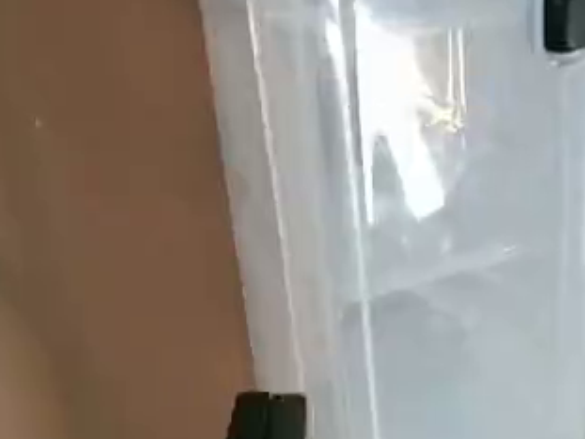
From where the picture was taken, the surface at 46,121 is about 9 inches away.
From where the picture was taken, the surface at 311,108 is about 8 inches away.
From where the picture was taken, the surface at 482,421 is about 9 inches away.
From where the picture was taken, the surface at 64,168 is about 9 inches away.
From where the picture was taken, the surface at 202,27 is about 9 inches away.
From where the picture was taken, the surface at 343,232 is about 8 inches away.
